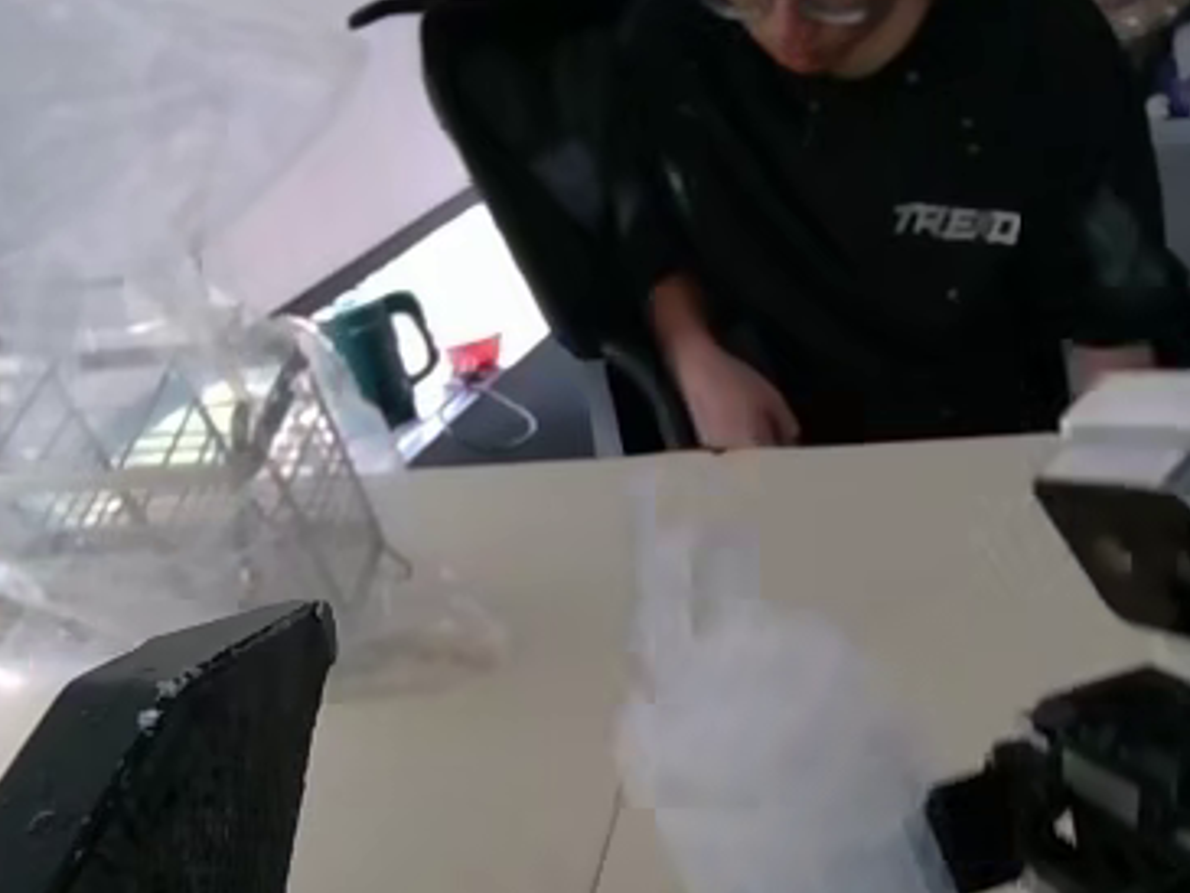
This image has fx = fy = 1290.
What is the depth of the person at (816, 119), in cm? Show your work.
Physical size: about 39.4 cm
Edges: (606, 201), (1098, 10)
Apparent size = sqrt((1098 - 606)^2 + (201 - 10)^2) = 528 px
Distance from the camera = focal length * physical size / apparent size = 1290 * 39.4 / 528 = 96.3 cm
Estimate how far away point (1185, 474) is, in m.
0.229
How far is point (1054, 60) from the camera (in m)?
0.893
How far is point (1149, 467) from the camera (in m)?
0.235
